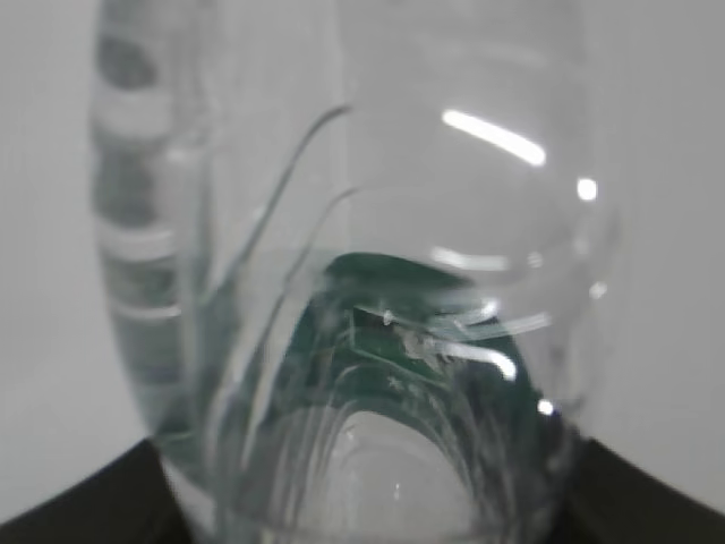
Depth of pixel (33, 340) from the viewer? I'd say 19 centimeters.
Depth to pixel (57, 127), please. It's roughly 20 centimeters from the lens.
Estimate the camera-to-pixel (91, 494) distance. It's 7 centimeters away.
